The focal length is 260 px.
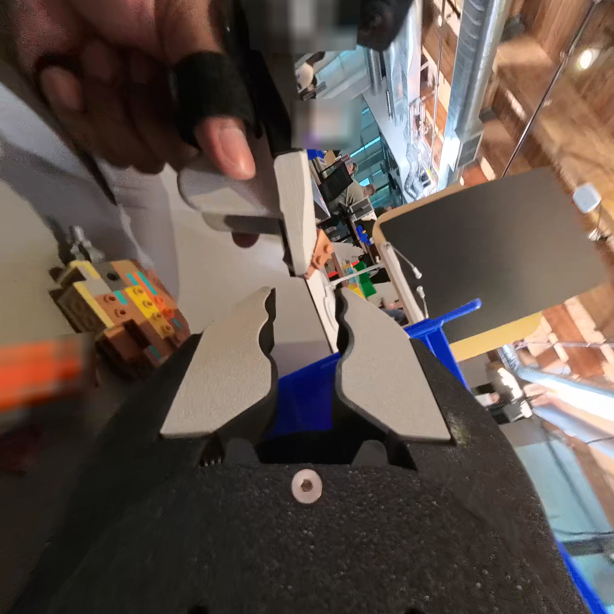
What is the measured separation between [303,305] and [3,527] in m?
0.358

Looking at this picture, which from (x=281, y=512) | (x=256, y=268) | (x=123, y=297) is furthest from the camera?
(x=256, y=268)

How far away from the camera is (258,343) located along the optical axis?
0.090m

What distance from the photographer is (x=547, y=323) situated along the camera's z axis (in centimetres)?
454.7

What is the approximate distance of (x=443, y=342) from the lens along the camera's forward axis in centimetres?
39.4

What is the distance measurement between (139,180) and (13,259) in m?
0.117

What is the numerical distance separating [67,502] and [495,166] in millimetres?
5453

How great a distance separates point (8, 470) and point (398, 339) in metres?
0.143

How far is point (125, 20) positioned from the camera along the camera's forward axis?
0.101m

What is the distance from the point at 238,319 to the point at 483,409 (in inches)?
3.32

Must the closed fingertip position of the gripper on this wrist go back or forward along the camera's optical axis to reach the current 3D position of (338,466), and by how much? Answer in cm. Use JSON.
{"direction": "back", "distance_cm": 9.1}

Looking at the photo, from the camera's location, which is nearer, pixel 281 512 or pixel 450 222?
pixel 281 512

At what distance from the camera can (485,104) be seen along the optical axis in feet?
13.183

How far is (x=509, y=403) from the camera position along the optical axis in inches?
53.29

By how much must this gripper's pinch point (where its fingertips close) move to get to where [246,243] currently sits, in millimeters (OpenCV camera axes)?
(-39, -32, 21)

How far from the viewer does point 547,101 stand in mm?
2731

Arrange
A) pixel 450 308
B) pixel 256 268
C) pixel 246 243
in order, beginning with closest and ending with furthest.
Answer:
pixel 246 243
pixel 256 268
pixel 450 308

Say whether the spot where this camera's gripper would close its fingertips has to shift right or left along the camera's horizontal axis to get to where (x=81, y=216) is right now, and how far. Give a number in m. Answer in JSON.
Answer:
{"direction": "left", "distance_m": 0.129}

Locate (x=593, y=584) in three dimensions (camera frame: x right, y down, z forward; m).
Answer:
(4.808, 4.647, 4.320)

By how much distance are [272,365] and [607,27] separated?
4149mm

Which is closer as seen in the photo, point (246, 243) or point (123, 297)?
point (123, 297)

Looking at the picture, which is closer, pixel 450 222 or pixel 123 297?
pixel 123 297

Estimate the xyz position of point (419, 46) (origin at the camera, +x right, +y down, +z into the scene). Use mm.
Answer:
(1969, -4545, 4500)

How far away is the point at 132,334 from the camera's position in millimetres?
131

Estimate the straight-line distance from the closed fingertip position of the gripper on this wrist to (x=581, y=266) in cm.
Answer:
70.2

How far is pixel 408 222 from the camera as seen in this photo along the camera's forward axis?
1.798 ft

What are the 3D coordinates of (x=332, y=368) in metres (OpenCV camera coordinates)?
(0.016, 0.039, 0.163)
